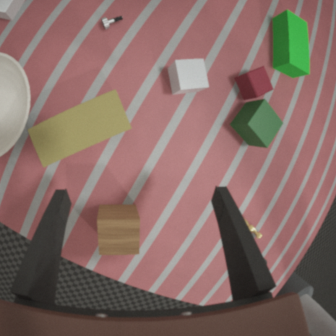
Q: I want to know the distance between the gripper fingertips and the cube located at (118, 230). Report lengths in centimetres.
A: About 7.4 cm
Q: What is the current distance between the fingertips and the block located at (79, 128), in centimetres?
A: About 9.8 cm
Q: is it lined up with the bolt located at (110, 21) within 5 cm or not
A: No
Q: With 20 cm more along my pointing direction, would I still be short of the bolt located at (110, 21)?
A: No
